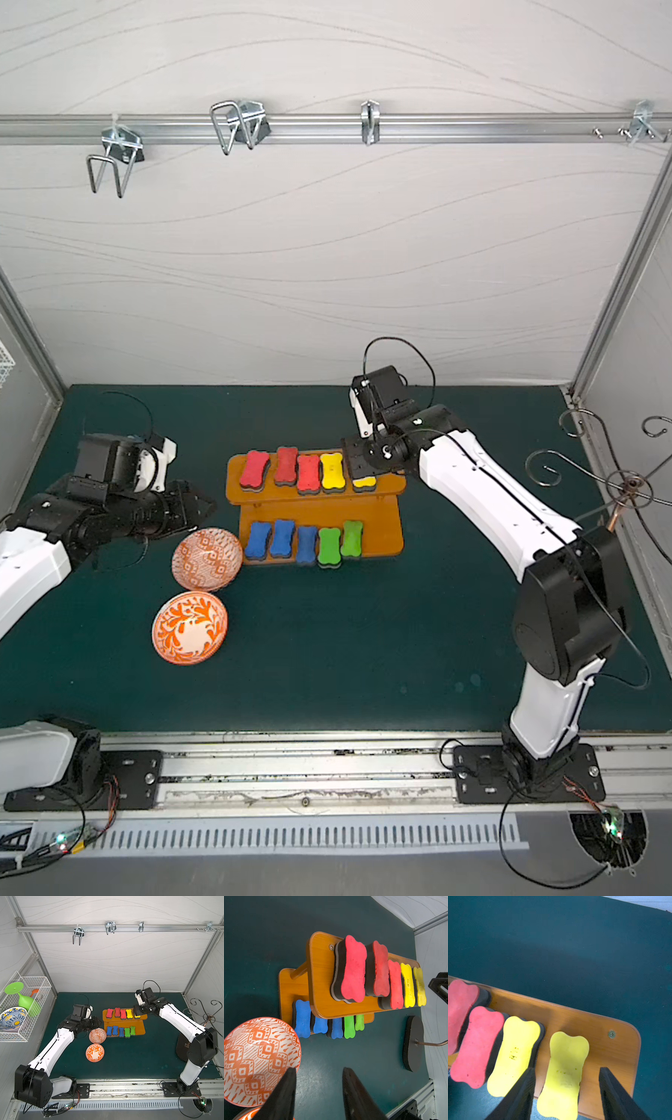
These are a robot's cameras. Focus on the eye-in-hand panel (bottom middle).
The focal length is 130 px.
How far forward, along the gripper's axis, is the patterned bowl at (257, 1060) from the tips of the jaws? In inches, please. 3.5
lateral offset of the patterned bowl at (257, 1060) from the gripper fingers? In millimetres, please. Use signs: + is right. -108
